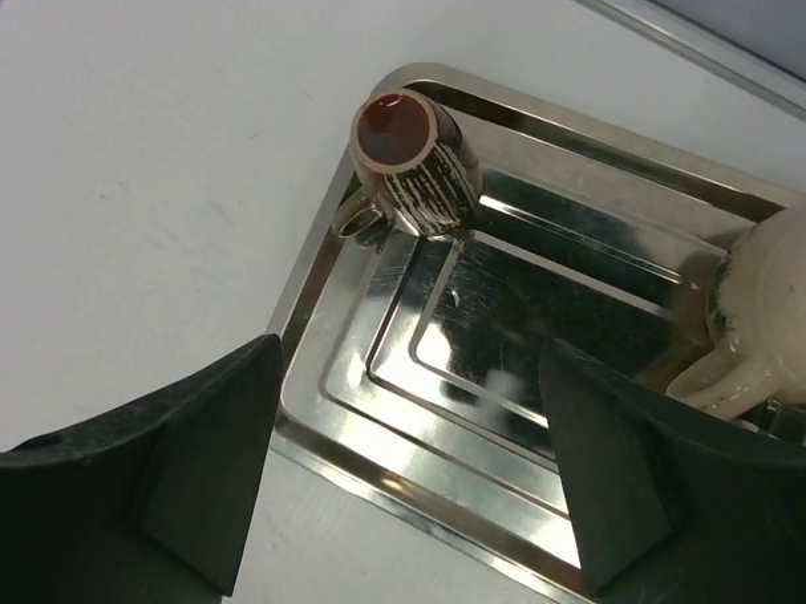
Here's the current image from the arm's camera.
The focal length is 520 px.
Q: Which answer, right or left, is the mistaken side of the gripper where the mug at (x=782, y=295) sits in the camera view?
A: left
Q: With the camera's leftward direction counted as positive, is the sideways correction the gripper needs to line up with the handle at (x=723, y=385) positive or negative?
A: negative
